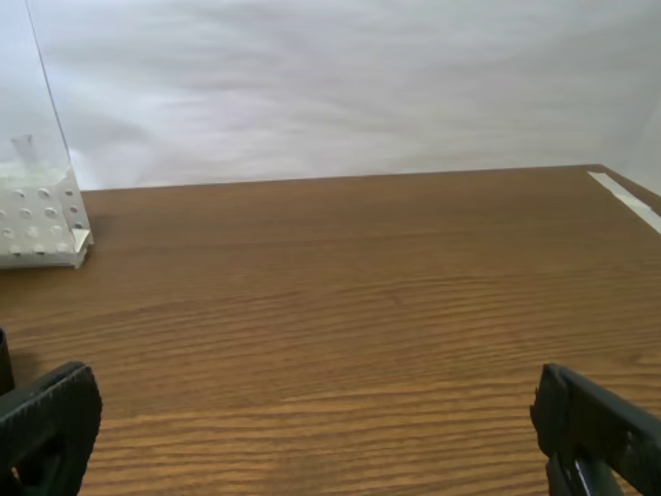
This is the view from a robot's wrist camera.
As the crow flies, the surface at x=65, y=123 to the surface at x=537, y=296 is 567 millimetres.
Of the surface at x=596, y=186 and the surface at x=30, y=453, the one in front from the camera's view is the surface at x=30, y=453.
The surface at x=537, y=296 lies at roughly 418 millimetres from the camera.
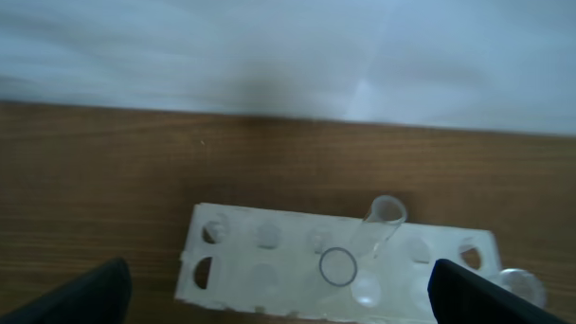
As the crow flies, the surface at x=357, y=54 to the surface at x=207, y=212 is 176 millimetres.
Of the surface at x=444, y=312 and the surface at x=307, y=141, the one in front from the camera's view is the surface at x=444, y=312.
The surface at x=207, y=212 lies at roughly 179 millimetres from the camera.
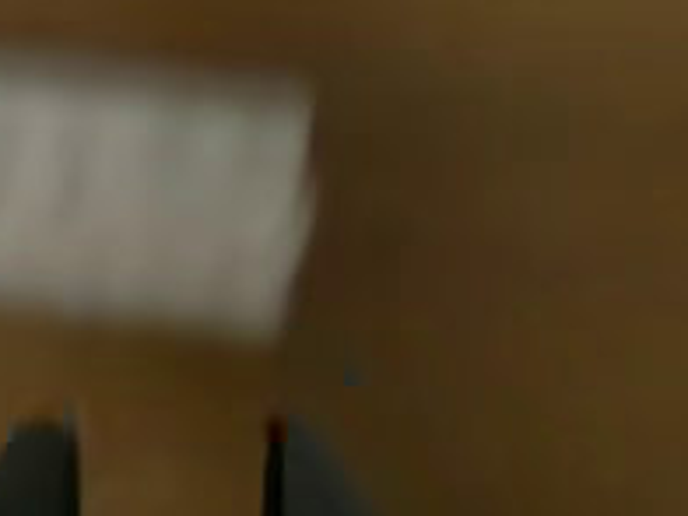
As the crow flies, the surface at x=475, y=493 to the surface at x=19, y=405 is 169 millimetres.
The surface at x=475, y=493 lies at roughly 435 millimetres from the camera.
